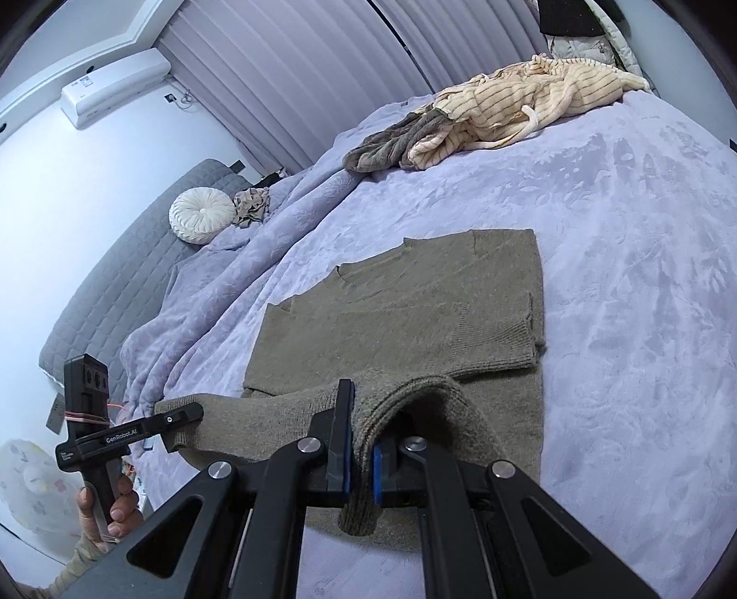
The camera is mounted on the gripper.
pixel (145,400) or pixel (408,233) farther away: Pixel (145,400)
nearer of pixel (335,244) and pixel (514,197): Pixel (514,197)
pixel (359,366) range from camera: 31cm
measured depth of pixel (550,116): 41cm
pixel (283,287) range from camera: 58cm
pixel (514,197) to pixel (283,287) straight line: 46cm
